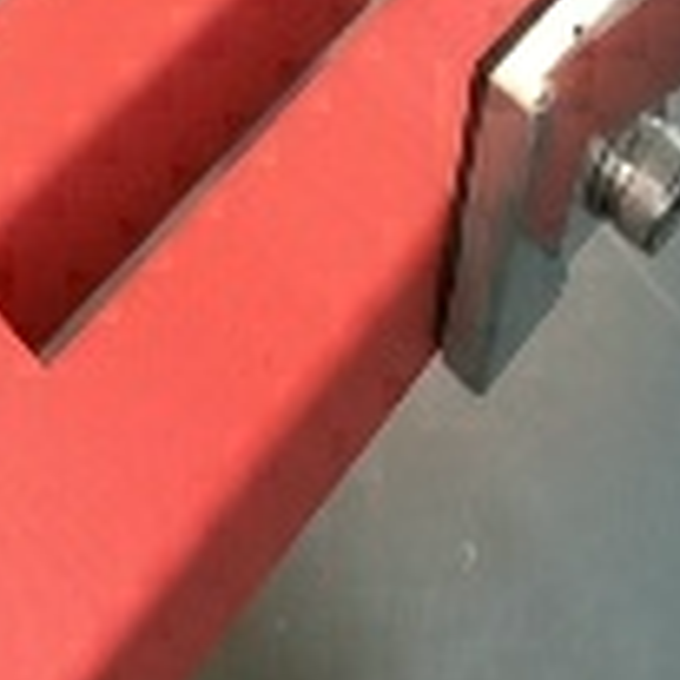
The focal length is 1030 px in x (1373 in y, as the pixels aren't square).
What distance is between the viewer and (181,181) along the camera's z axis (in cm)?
14.8

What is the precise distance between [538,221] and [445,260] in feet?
0.046

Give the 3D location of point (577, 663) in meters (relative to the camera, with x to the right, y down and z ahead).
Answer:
(0.050, 0.051, 0.222)

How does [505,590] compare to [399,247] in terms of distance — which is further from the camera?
[505,590]

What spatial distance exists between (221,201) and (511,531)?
129 millimetres

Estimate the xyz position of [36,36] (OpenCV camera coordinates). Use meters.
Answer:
(-0.040, -0.030, 0.134)

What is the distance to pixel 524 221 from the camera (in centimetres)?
12.0

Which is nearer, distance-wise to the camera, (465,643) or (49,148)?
(49,148)

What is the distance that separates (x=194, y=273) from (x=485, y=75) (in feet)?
0.121

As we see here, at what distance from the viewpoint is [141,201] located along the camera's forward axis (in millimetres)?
143

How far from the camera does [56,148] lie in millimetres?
127

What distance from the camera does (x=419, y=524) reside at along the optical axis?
0.233 metres

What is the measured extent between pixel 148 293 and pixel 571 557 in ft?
0.463

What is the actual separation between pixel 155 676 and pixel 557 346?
16.5 centimetres

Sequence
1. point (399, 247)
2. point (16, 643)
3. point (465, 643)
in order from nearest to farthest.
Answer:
point (16, 643) → point (399, 247) → point (465, 643)

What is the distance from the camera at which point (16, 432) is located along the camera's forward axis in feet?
0.361

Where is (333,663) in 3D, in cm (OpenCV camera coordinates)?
(-0.2, 5.1, 21.7)

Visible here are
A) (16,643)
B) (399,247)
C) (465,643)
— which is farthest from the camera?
(465,643)

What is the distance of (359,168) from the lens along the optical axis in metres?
0.128

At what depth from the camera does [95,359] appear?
115 mm

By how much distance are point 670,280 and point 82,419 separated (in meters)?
0.194

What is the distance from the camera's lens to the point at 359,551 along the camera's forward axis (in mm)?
229
